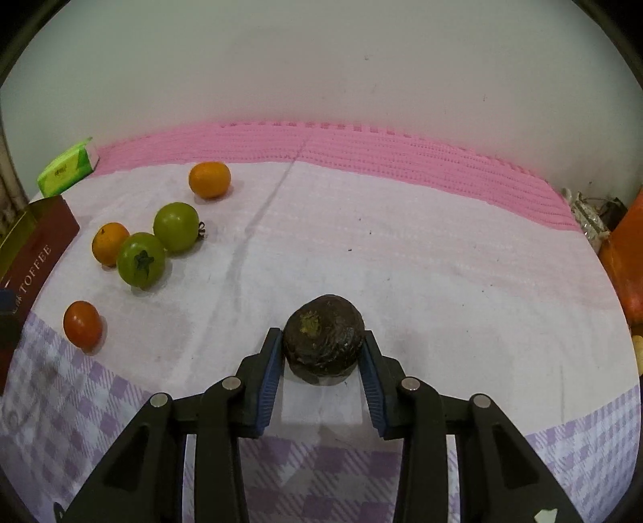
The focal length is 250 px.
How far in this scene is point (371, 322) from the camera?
5.33 inches

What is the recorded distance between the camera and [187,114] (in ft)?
1.090

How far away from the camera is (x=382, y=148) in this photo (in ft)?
0.948

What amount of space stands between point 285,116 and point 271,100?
0.121 ft

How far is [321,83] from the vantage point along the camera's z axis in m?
0.292

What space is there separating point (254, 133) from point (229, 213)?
7.81 inches

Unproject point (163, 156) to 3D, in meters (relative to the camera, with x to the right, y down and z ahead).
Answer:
(-0.230, -0.171, 0.280)

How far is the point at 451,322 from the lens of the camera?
0.449ft

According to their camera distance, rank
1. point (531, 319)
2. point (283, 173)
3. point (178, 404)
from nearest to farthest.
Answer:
point (178, 404) → point (531, 319) → point (283, 173)

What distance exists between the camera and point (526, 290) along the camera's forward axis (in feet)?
0.513

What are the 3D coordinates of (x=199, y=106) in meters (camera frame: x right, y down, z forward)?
(-0.212, -0.290, 0.322)

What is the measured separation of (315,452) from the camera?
9.1 centimetres

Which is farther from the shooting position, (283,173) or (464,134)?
(464,134)

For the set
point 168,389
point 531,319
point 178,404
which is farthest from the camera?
point 531,319

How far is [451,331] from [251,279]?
127 mm

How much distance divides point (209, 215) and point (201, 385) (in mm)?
139

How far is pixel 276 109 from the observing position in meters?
0.329

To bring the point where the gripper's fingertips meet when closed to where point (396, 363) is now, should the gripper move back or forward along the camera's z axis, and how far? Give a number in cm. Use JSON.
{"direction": "back", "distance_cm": 3.7}

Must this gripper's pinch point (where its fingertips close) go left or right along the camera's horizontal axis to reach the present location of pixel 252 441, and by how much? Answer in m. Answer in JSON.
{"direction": "left", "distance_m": 0.032}

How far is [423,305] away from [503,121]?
15.11 inches

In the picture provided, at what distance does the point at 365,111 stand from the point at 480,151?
0.207 meters

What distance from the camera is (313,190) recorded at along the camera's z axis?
215 millimetres

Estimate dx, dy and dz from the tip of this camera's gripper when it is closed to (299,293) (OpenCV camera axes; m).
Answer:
(-0.013, -0.025, 0.016)

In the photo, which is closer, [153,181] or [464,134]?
[153,181]

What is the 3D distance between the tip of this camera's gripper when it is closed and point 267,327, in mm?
31

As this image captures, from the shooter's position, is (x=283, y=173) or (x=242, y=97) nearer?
(x=283, y=173)

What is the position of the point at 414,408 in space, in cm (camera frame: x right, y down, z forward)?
(3.0, 4.2, 6.6)
